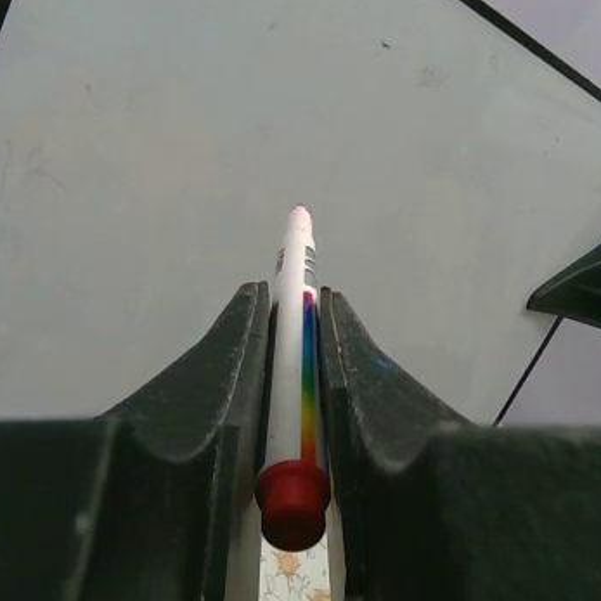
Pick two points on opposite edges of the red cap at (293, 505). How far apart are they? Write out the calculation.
Physical span ≈ 1.1 cm
Edge pixels: (293, 461), (293, 551)
Span in pixels = 551 − 461 = 90 px
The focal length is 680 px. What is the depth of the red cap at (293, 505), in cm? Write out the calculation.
Distance from the camera = focal length × physical span ÷ span in pixels = 680 × 1.1 ÷ 90 = 8.3 cm
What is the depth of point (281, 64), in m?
0.281
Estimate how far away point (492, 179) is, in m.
0.383
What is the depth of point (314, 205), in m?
0.317
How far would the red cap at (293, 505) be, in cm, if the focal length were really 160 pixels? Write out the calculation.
Distance from the camera = focal length × physical span ÷ span in pixels = 160 × 1.1 ÷ 90 = 2.0 cm
